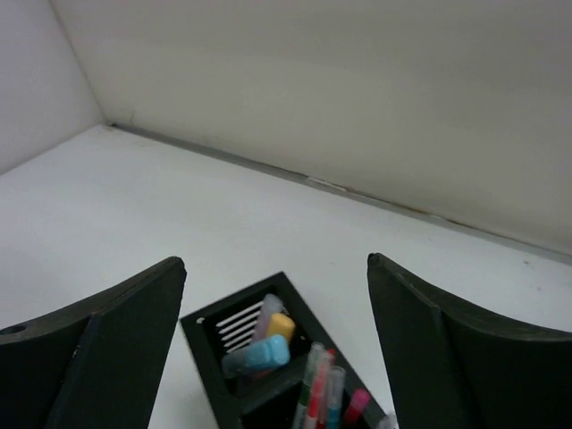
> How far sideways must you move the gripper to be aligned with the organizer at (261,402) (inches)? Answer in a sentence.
The left/right displacement of the organizer at (261,402) relative to the tool tip is 0.6 in left.
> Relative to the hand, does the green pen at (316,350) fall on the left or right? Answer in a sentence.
Relative to the gripper, the green pen at (316,350) is on the right.
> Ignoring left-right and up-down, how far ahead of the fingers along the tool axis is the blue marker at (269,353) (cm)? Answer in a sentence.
The approach-axis offset between the TCP and the blue marker at (269,353) is 1.3 cm.
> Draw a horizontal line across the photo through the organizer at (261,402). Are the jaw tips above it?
Yes.
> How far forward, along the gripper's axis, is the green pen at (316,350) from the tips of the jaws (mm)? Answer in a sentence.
For the fingertips to be even with the green pen at (316,350), the arm must advance 7 mm.
